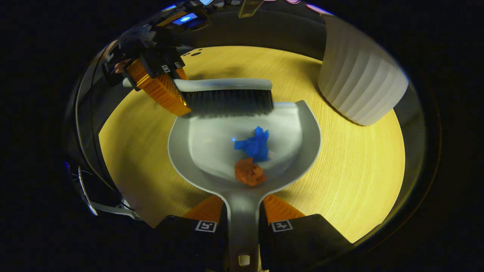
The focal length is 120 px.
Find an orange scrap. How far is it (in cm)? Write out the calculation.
Position in the image: (248, 172)
Endpoints: (235, 178), (260, 167)
Size in the image = √((260 − 235)² + (178 − 167)²) = 27 px
Real size ≈ 3.4 cm
Distance = focal length × real size / size in the image = 120 × 3.4 / 27 = 15.1 cm
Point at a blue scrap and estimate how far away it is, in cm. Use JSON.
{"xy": [254, 144], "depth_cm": 15.7}
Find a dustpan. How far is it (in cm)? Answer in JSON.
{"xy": [211, 151], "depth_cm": 16.7}
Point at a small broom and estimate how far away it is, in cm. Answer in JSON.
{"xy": [226, 96], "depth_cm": 15.3}
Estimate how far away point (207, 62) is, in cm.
33.2
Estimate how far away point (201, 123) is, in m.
0.182
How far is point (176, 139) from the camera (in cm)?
15.3
